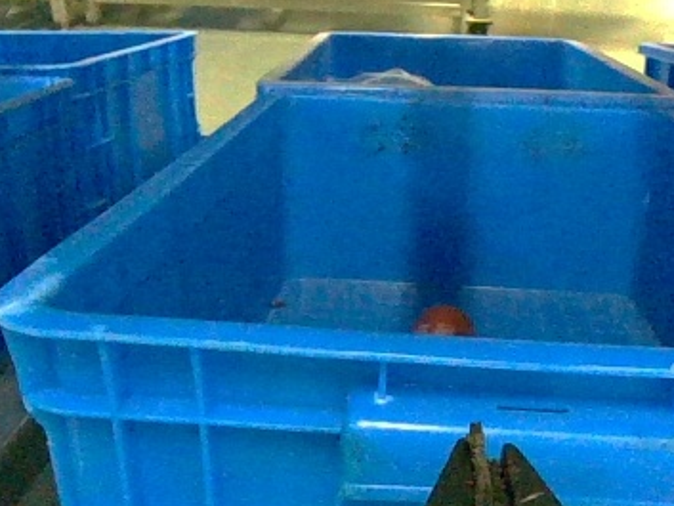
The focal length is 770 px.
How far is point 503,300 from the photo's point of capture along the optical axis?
612 mm

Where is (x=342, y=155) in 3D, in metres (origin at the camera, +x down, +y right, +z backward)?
(-0.076, 0.005, -0.610)

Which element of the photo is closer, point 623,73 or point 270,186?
point 270,186

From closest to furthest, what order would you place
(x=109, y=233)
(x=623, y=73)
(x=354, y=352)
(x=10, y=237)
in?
1. (x=354, y=352)
2. (x=109, y=233)
3. (x=10, y=237)
4. (x=623, y=73)

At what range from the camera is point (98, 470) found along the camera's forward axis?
0.241m

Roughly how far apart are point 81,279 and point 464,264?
0.409 m

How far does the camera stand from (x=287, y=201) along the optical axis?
2.045ft

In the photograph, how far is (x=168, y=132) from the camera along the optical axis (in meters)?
0.948

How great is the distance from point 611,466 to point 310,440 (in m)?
0.085

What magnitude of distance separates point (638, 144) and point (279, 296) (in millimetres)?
305

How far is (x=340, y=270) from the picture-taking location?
639 millimetres

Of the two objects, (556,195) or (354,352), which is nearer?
(354,352)

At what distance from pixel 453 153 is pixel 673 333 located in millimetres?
212

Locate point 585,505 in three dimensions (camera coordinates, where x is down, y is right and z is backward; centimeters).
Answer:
(7.0, 6.9, -20.6)

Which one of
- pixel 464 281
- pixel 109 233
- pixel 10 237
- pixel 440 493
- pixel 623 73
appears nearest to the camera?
pixel 440 493

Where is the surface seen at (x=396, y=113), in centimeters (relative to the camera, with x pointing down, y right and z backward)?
(-10.7, 4.6, -59.5)

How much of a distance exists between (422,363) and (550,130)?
428 millimetres

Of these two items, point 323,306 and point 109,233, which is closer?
point 109,233

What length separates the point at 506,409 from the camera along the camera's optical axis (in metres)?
0.206

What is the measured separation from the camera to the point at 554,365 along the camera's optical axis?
0.196 m

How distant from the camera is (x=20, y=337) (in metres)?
0.224

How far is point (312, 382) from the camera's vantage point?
0.215 meters

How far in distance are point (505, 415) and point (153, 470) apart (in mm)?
108
